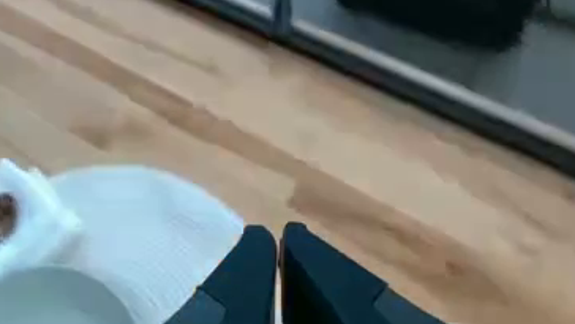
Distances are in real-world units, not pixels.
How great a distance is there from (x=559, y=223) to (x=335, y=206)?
0.623ft

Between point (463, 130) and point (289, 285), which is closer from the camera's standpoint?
point (289, 285)

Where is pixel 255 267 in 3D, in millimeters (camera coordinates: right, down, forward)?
(-5, 17, 82)

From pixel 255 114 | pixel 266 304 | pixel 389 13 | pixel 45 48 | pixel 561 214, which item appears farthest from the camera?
pixel 389 13

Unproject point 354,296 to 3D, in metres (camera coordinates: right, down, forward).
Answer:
(0.009, 0.019, 0.074)

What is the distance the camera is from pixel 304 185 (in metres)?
0.488

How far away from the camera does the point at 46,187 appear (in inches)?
19.60

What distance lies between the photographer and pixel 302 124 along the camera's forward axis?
0.517 m

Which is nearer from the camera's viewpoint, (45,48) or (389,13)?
(45,48)

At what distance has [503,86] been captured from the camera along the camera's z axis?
1.427 meters

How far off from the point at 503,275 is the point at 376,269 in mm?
103

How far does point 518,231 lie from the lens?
1.503 feet

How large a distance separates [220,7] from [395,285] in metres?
0.351

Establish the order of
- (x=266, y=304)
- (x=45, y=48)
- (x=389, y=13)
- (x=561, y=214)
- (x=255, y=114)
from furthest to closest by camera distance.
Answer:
(x=389, y=13), (x=45, y=48), (x=255, y=114), (x=561, y=214), (x=266, y=304)

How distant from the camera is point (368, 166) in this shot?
19.40 inches

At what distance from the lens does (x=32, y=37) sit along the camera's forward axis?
0.590m

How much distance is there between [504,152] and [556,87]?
107.0 cm

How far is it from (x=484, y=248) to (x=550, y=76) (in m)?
1.153

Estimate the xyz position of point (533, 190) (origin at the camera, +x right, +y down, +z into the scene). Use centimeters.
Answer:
(21.6, 2.5, 47.4)

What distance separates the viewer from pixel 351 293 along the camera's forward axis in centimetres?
7.5

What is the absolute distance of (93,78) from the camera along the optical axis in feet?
1.829

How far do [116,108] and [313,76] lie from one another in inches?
8.37

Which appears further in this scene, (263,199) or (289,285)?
(263,199)
